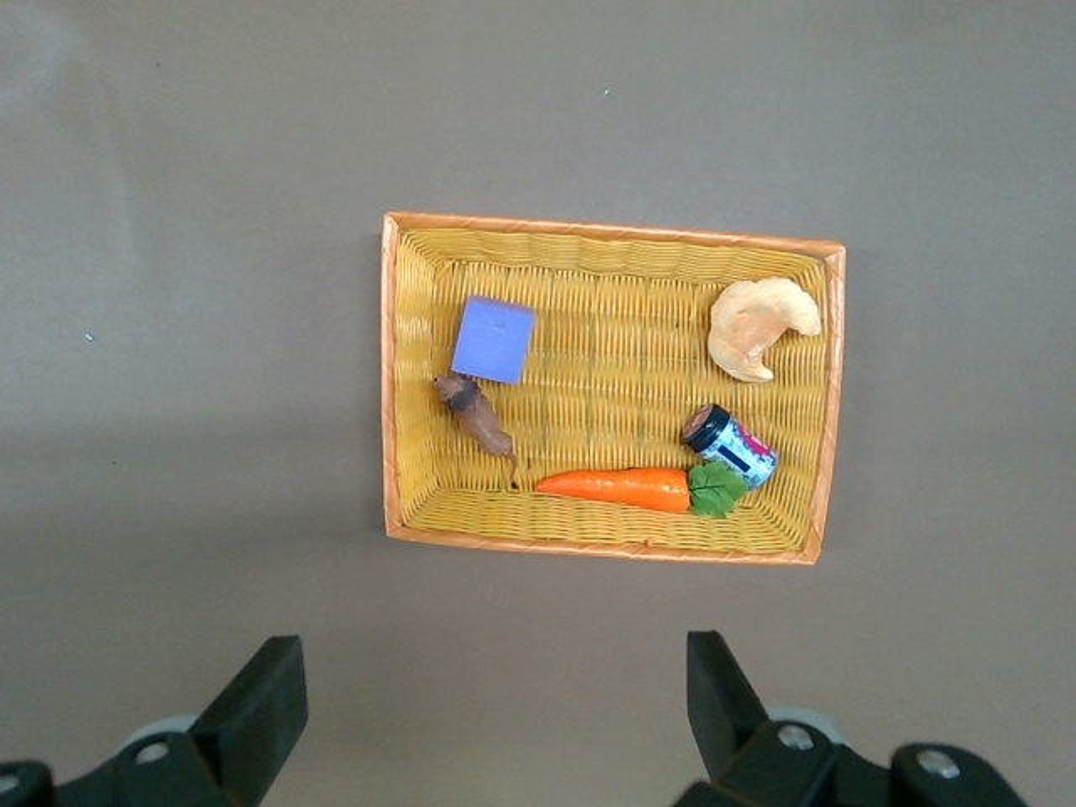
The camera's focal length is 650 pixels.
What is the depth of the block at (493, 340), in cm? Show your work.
Actual size ~ 6.6 cm
Opposite edges: (485, 377), (502, 301)
Size in pixels = sqrt((502 - 485)**2 + (377 - 301)**2) = 78 px
Distance from the camera = focal length * actual size / size in pixels = 650 * 6.6 / 78 = 55.0 cm
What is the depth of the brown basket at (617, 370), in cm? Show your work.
Actual size ~ 39.7 cm
Opposite edges: (382, 376), (838, 405)
Size in pixels = sqrt((838 - 382)**2 + (405 - 376)**2) = 457 px
Distance from the camera = focal length * actual size / size in pixels = 650 * 39.7 / 457 = 56.5 cm
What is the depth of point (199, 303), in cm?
61.8
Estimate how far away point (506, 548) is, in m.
0.581
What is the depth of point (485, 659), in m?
0.659
